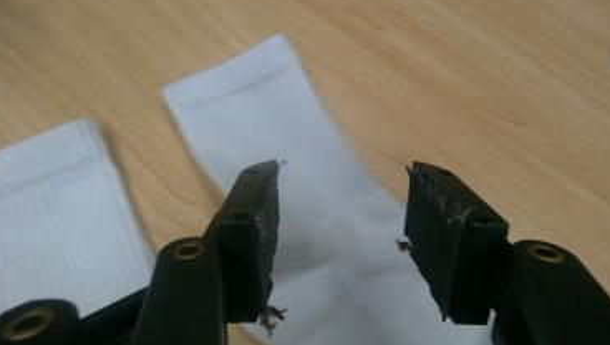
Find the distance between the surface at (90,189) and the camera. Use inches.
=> Roughly 6.2 inches.
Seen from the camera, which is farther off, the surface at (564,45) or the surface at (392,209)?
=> The surface at (564,45).
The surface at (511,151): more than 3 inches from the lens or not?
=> Yes.
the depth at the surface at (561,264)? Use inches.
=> Roughly 2.5 inches.
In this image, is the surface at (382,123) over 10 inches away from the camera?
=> No.
